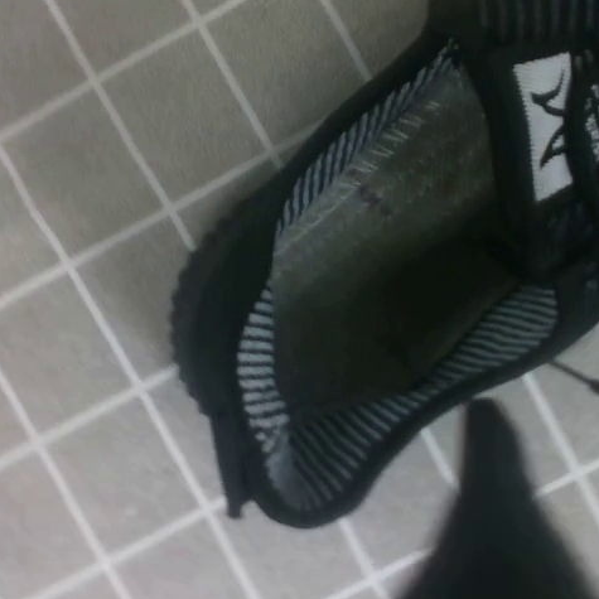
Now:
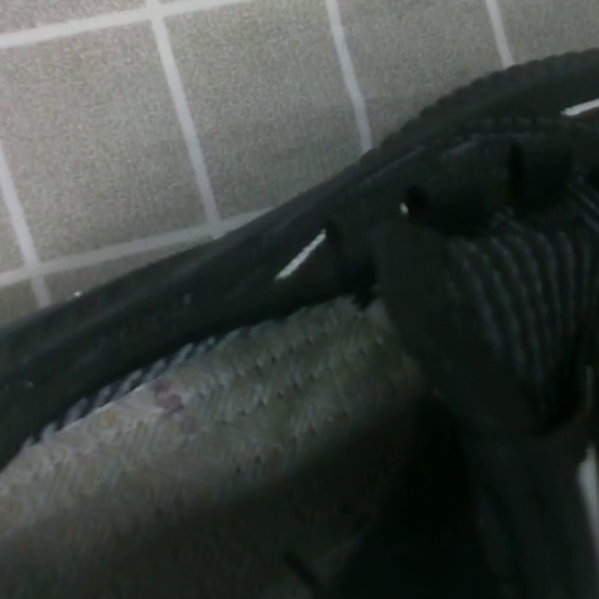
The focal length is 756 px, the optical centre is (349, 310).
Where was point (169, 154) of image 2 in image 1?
[334, 60]
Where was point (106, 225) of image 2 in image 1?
[306, 118]
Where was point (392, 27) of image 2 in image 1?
out of view
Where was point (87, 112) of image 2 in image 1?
[278, 48]
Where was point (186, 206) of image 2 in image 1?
[352, 91]
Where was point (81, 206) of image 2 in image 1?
[288, 109]
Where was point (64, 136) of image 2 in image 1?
[269, 67]
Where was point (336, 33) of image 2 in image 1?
out of view
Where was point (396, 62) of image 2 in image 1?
out of view
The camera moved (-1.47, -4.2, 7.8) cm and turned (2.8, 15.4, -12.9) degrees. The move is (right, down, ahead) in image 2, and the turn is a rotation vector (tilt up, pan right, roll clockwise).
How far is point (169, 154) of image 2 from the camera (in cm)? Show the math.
Match in image 1: (334, 60)
Lens distortion: small
Corrected for the turn = (334, 60) rotated by (-2.8, -15.4, 12.9) degrees = (183, 73)
Parallax in y = 73 − 154 = -81 px
Pixels from centre = 73 − 310 = -237 px
Depth = (focal length × move down − pixels from centre × move ahead) / parallax = (756 × (-4.2) − (-237) × 7.8) / (-81) = (-3175.2 − (-1848.6)) / (-81) = -1326.6 / (-81) = 16.4 cm
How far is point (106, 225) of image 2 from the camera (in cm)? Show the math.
Match in image 1: (306, 118)
Lens distortion: small
Corrected for the turn = (306, 118) rotated by (-2.8, -15.4, 12.9) degrees = (140, 121)
Parallax in y = 121 − 225 = -104 px
Pixels from centre = 121 − 310 = -189 px
Depth = (focal length × move down − pixels from centre × move ahead) / parallax = (756 × (-4.2) − (-189) × 7.8) / (-104) = (-3175.2 − (-1474.2)) / (-104) = -1701 / (-104) = 16.4 cm
